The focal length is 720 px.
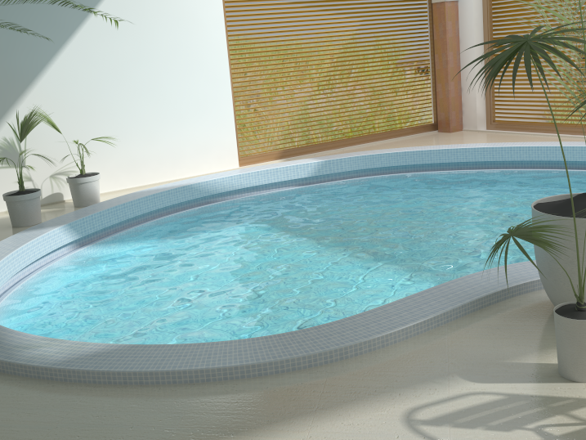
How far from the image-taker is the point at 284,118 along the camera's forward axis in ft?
59.1

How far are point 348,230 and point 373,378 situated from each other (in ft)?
13.2

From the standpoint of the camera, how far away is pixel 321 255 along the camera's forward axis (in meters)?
6.88

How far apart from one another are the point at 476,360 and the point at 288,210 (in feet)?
16.9

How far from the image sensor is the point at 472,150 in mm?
10263

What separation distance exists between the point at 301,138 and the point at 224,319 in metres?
12.9

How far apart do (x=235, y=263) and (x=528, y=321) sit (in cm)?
319

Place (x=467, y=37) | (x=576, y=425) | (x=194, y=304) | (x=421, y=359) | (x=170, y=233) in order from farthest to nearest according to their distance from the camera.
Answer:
(x=467, y=37), (x=170, y=233), (x=194, y=304), (x=421, y=359), (x=576, y=425)

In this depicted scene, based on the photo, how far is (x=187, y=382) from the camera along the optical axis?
3.87 metres

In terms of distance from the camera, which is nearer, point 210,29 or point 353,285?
point 353,285

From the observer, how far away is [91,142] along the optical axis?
934cm

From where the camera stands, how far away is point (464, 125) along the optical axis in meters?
12.6

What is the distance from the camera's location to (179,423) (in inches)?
137

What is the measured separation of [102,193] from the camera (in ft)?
31.2

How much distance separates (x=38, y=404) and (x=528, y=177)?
7.46 m

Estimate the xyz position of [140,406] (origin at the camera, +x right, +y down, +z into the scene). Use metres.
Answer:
(-0.77, 0.94, 3.66)

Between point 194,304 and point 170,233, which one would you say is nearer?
point 194,304

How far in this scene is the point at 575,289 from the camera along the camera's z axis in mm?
4137

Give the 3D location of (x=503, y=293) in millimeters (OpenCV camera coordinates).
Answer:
(1339, 463, 4660)

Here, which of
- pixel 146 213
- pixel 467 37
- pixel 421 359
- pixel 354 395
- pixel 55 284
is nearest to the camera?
pixel 354 395

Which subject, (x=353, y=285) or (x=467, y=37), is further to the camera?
(x=467, y=37)

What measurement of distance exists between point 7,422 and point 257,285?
2.84m

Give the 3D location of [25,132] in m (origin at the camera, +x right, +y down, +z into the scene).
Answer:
(-3.05, -1.00, 8.16)
